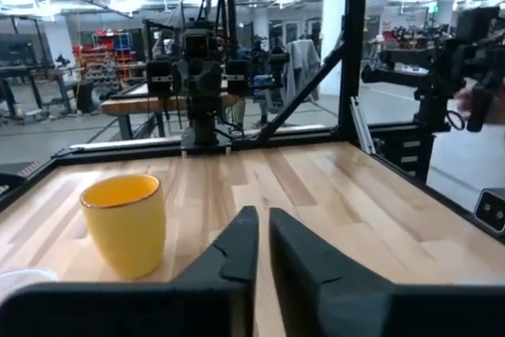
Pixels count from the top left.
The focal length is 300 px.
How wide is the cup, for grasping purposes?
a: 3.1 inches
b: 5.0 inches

a

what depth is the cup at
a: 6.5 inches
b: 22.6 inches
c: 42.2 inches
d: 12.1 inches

d

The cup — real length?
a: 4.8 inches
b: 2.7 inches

a

